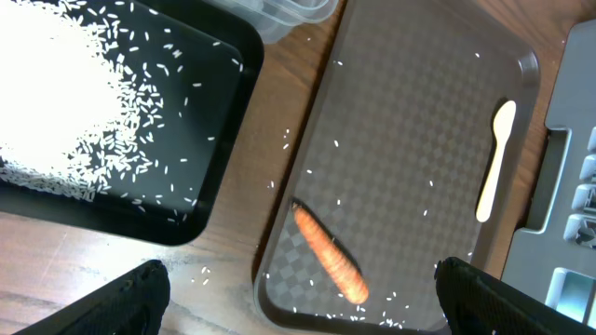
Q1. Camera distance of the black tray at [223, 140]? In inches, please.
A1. about 10.7 in

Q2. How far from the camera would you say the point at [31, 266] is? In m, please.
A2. about 0.233 m

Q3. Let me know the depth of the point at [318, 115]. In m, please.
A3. about 0.306 m

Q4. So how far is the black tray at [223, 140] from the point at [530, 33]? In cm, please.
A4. about 44.1 cm

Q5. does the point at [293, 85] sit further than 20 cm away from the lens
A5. yes

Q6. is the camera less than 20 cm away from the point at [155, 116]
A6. no

